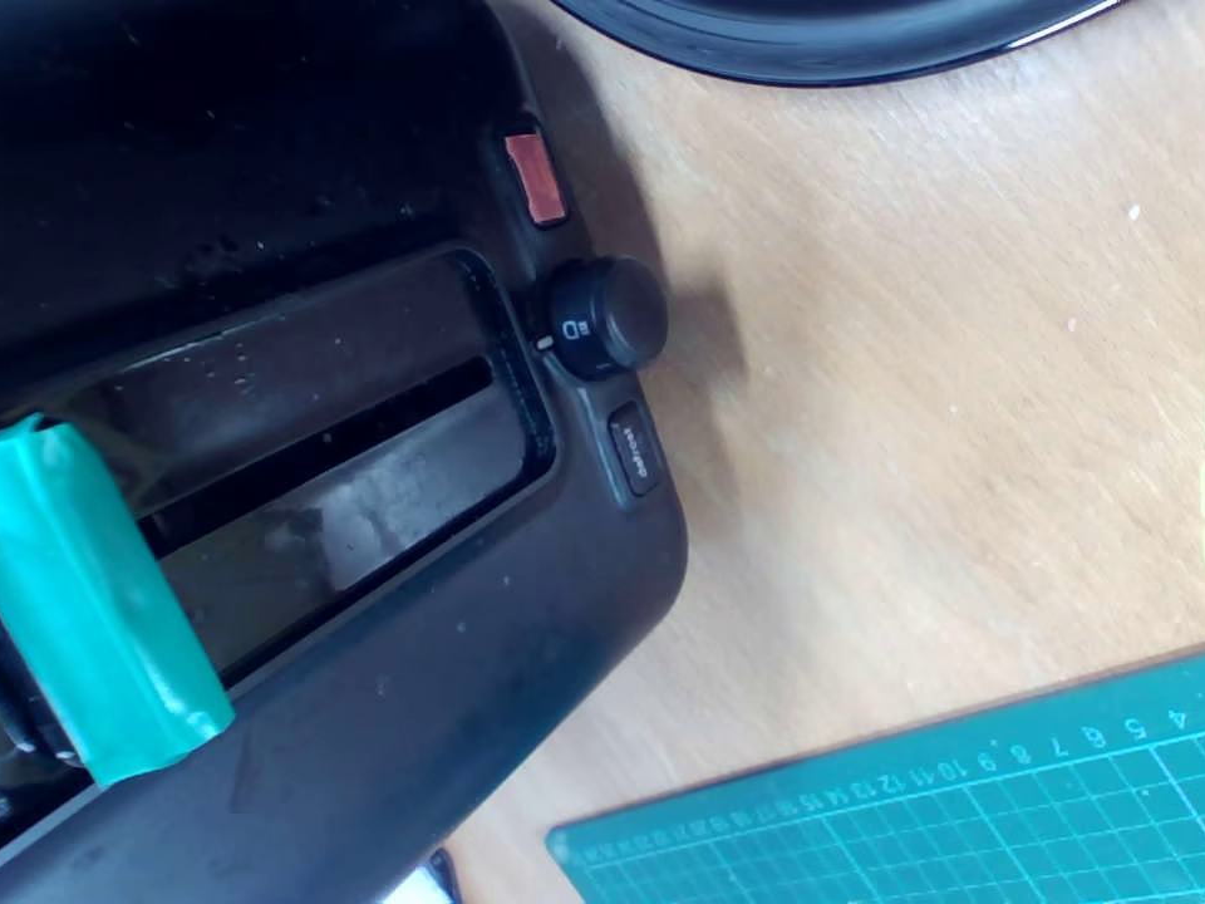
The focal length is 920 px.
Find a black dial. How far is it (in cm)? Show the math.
Pixel: (608, 299)
Edge pixels: (599, 259), (618, 372)
Size in the image = sqrt((618 - 599)^2 + (372 - 259)^2) = 115 px
Actual size: about 3.2 cm
Depth = focal length * actual size / size in the image = 920 * 3.2 / 115 = 25.6 cm
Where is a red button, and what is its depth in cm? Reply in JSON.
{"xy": [524, 146], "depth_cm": 27.6}
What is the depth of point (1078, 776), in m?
0.314
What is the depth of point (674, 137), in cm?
29.9
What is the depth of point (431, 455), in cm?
22.9
